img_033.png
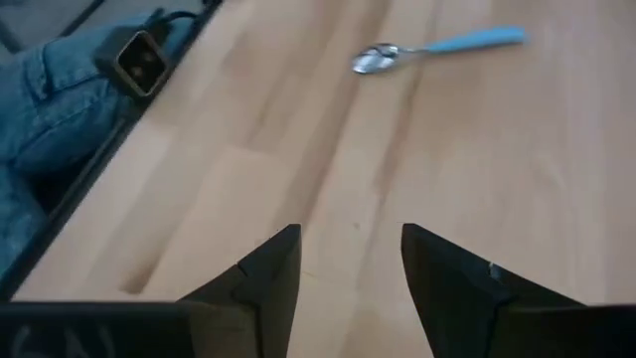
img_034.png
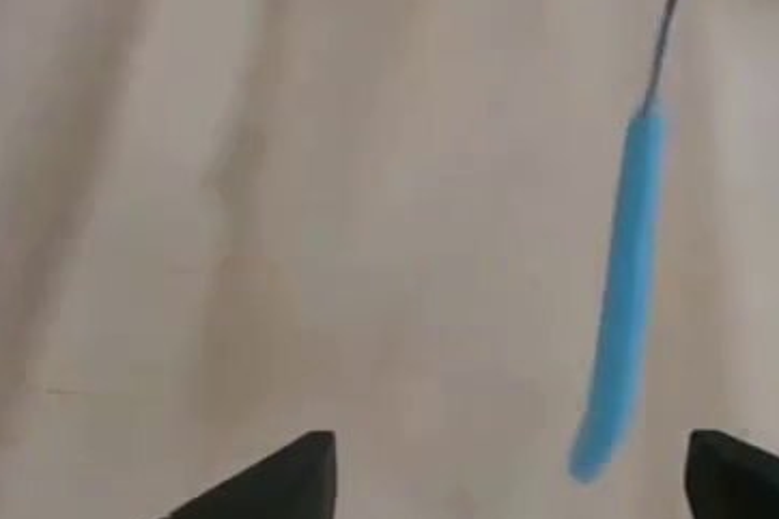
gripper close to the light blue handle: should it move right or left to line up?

Right

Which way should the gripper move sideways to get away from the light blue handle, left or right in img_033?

Left

